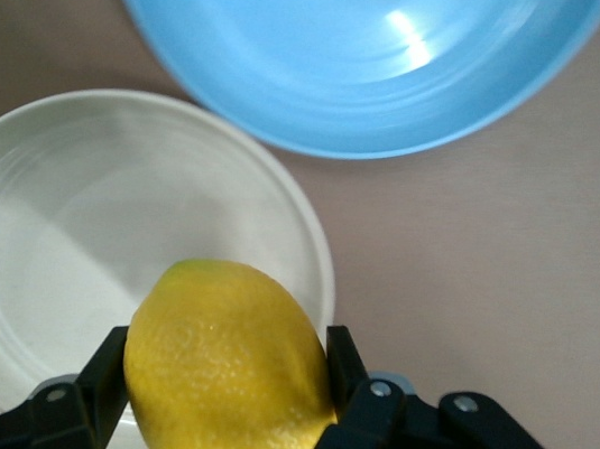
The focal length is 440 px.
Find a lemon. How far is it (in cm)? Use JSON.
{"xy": [225, 355], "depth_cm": 12.4}
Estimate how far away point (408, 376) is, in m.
0.245
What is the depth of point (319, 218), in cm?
22.3
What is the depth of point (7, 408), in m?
0.229
